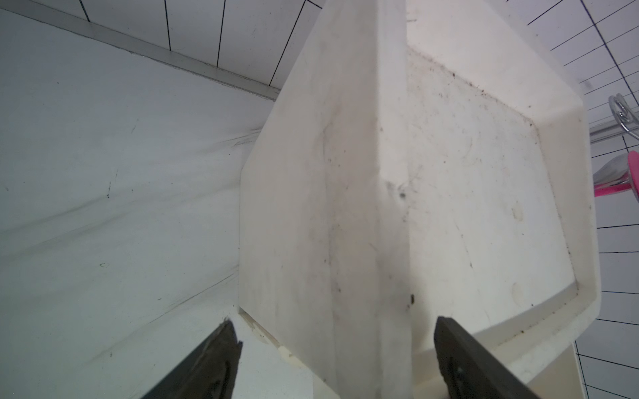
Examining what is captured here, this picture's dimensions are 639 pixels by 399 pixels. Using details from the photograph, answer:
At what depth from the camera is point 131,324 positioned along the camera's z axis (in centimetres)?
23.2

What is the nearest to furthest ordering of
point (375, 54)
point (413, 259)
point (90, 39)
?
point (375, 54) < point (413, 259) < point (90, 39)

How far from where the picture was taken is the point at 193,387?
67 mm

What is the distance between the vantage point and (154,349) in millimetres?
235

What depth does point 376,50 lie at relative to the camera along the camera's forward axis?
79mm

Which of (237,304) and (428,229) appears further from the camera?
(237,304)

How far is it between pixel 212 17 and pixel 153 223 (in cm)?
23.6

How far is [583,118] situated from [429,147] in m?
0.190

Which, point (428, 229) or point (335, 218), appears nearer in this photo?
point (335, 218)

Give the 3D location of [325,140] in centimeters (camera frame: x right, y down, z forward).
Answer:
(0.3, -2.6, 10.4)

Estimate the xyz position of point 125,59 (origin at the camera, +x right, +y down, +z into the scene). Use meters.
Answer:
(-0.228, -0.155, 0.280)

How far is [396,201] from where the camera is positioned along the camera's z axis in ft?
0.241

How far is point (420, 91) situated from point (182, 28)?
1.011 ft

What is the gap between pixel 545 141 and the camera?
8.27 inches

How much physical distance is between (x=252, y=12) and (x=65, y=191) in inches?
10.37

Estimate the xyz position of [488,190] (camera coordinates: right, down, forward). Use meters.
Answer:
(0.119, -0.006, 0.152)

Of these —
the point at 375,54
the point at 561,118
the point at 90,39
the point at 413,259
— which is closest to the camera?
the point at 375,54

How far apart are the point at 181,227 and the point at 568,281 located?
387 mm

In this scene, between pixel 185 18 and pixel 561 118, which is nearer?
pixel 561 118

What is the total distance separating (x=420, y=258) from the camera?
4.64 inches

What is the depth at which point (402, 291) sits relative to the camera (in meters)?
0.071

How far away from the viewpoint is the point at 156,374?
0.762 feet
